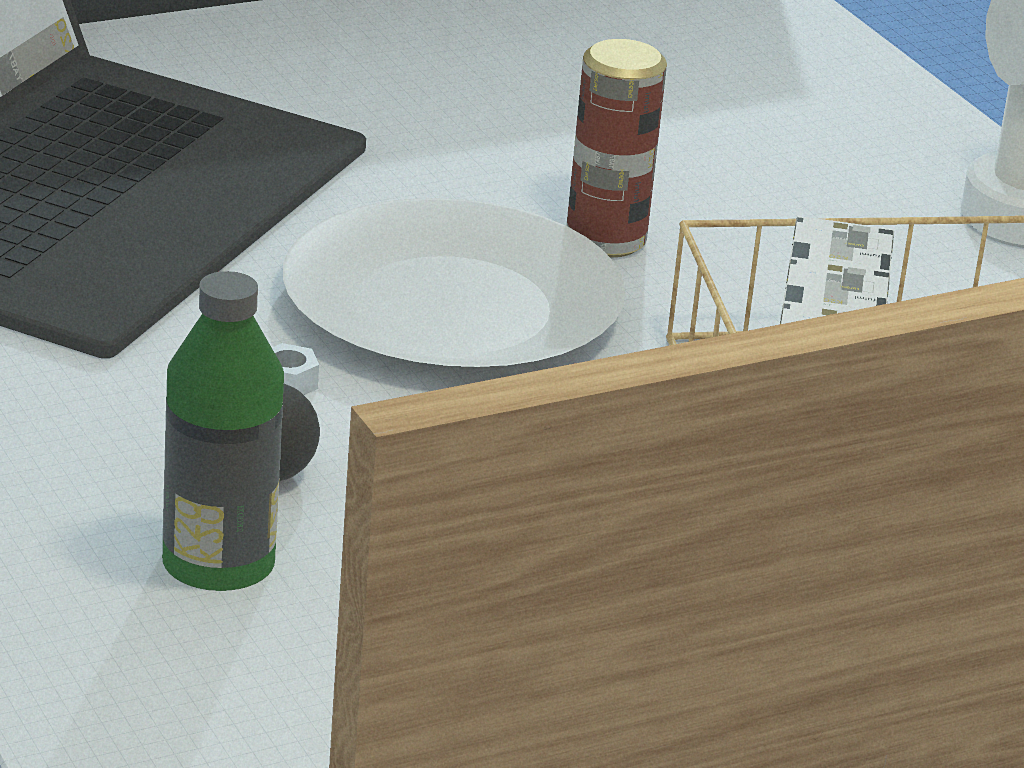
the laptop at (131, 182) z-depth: 6.7 ft
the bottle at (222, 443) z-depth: 5.4 ft
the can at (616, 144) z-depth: 6.5 ft
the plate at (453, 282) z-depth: 6.5 ft
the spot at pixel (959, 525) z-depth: 3.8 ft
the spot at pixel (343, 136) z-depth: 7.0 ft
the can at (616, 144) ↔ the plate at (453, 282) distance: 0.4 ft
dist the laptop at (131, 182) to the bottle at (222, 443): 1.5 ft
